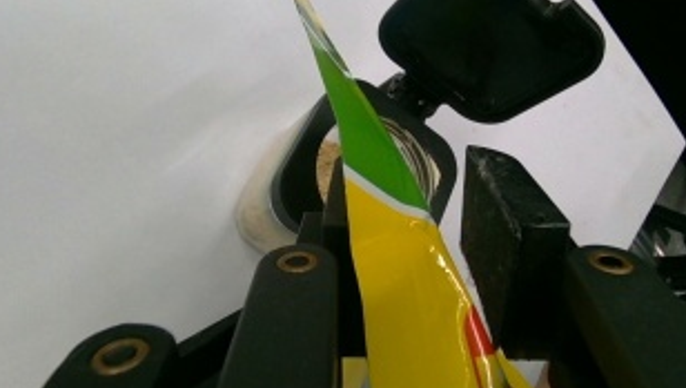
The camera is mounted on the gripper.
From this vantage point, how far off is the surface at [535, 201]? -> About 8.4 centimeters
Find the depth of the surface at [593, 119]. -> About 40.1 centimeters
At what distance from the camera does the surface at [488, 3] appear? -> About 17.3 centimeters
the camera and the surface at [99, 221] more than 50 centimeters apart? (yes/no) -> No
